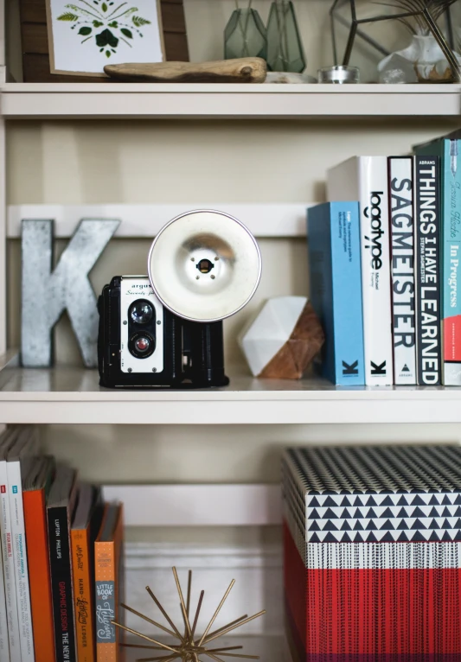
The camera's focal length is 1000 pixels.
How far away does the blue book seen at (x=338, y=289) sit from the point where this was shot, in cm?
104.3 centimeters.
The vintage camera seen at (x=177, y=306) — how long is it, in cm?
20.7 centimeters.
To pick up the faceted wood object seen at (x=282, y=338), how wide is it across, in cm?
10.1 centimeters.
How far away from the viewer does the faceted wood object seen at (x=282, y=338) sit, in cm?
108.9 centimeters.
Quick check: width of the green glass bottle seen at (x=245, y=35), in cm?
4.7 centimeters.
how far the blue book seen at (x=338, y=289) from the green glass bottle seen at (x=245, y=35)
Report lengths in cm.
32.2 centimeters.
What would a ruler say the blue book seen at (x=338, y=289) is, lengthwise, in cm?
19.2 centimeters.
